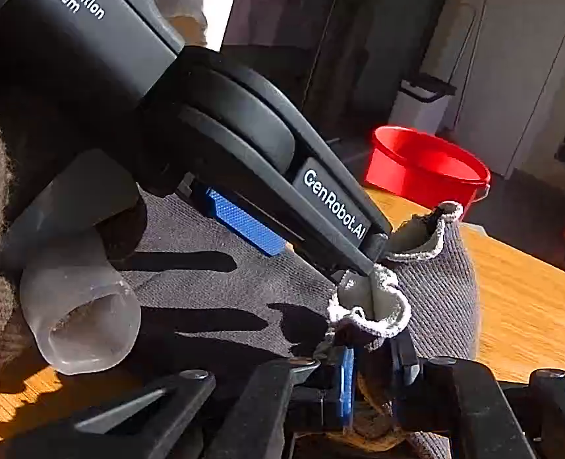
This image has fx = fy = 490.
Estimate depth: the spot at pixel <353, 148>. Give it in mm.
Around 2061 mm.

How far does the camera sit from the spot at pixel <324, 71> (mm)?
Around 1796 mm.

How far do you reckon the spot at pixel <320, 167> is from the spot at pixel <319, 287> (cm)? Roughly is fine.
Around 16 cm.

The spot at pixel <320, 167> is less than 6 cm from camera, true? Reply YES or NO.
NO.

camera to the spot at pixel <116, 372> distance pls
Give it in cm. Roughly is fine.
Around 20 cm.

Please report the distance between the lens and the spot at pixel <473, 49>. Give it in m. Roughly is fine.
Around 2.21 m.

